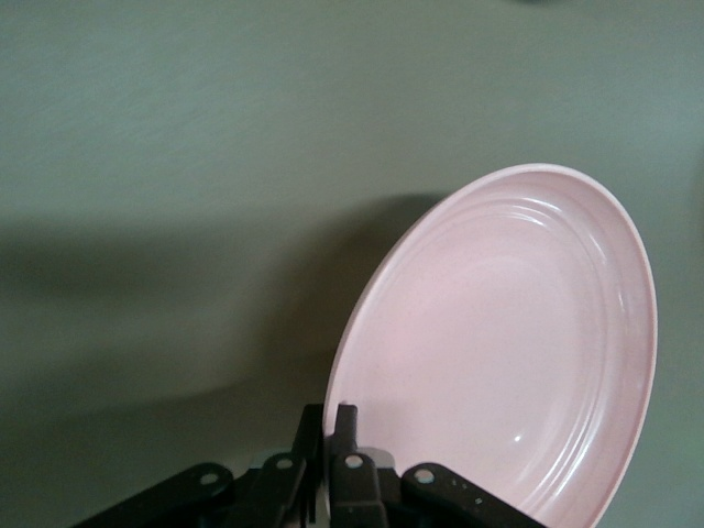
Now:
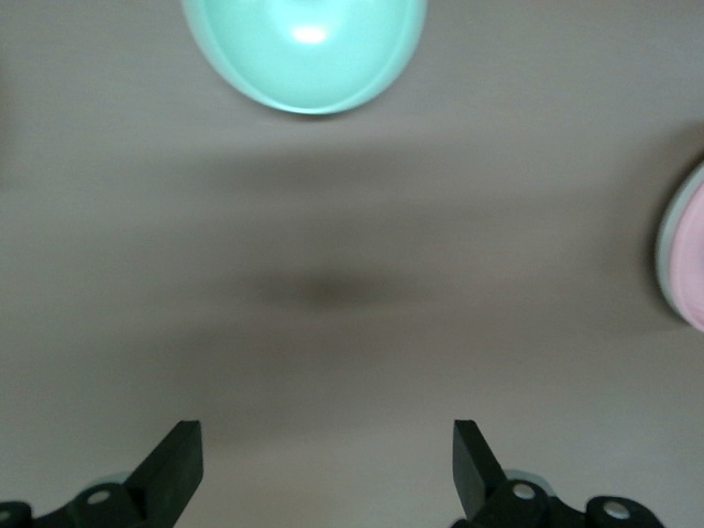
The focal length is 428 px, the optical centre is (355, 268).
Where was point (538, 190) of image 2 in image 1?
[675, 128]
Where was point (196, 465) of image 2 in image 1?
on the gripper
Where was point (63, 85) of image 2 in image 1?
out of view
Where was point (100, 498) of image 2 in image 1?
on the gripper
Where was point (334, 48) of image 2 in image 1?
out of view
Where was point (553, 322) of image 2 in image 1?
[673, 279]
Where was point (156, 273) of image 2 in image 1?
[308, 210]
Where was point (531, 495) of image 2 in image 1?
on the gripper
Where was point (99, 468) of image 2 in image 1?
out of view
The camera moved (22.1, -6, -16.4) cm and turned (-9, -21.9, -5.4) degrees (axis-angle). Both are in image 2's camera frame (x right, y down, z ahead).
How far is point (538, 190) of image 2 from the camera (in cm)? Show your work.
In image 1: (675, 128)
Lens distortion: small
With the camera's turn undone = (675, 128) rotated by (9, 21.9, 5.4) degrees = (1147, 2)
Parallax in x = 1147 - 538 = 609 px
Pixels from centre = 1147 - 355 = 792 px
Depth = (focal length * move right - pixels from centre * move ahead) / parallax = (428 * 22.1 - 792 * (-16.4)) / 609 = (9458.8 - (-12988.8)) / 609 = 22447.6 / 609 = 36.9 cm
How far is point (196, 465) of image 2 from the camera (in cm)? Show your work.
In image 1: it moves with the camera, so can't triangulate
Estimated depth ~ 14.6 cm
